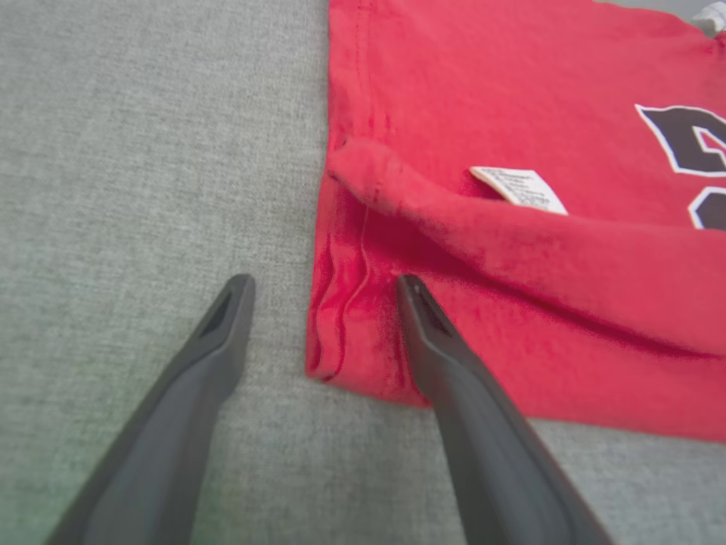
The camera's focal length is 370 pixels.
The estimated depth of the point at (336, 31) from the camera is 14.1 cm.
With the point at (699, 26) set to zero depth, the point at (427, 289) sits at -14.6 cm.
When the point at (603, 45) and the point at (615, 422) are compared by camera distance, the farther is the point at (603, 45).
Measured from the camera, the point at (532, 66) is 16.5 cm away.
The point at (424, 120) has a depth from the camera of 13.2 cm.
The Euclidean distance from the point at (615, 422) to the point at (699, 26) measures 28.9 cm.
